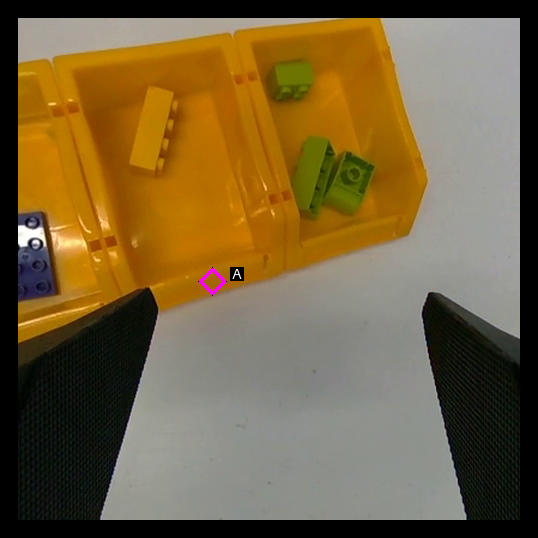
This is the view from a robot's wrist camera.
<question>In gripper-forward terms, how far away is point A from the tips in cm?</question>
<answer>12.1 cm or so.</answer>
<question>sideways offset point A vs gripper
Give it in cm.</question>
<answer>Approximately 6.6 cm to the left.</answer>
